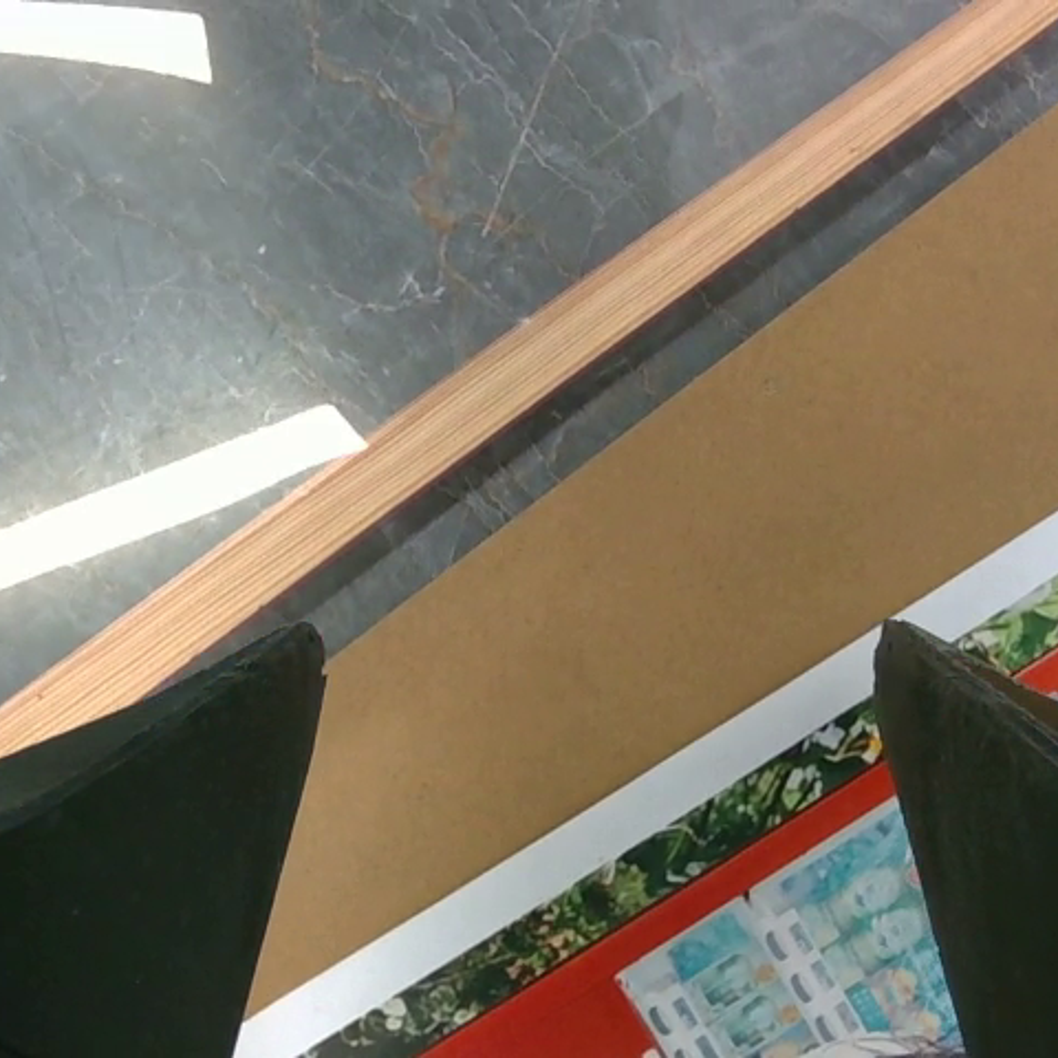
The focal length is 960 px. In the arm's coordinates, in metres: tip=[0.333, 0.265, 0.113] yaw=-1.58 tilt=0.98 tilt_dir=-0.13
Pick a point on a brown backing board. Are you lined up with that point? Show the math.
Brown backing board: pixel (1006, 353)
Where the gripper would land if it went straight down: (535, 633)
Error right in the image ≈ 0.120 m
Error up in the image ≈ 0.072 m
Image right, in the arm's axes = (cos(yaw), sin(yaw)) = (cos(-1.58), sin(-1.58)) = (-0.009, -1.000)
Image up, in the arm's axes = (-sin(yaw), cos(yaw)) = (1.000, -0.009)
Move = error right × image right + error up × image up = 0.120 × (-0.009, -1.000) + 0.072 × (1.000, -0.009) = (0.071, -0.121) m
Goal = tip + move = (0.333, 0.265) + (0.071, -0.121) = (0.404, 0.144) m
Length of the move = √(0.071² + (-0.121)²) = 0.140 m
Lined up (within 0.02 m)? 0.140 ≥ 0.02, so no
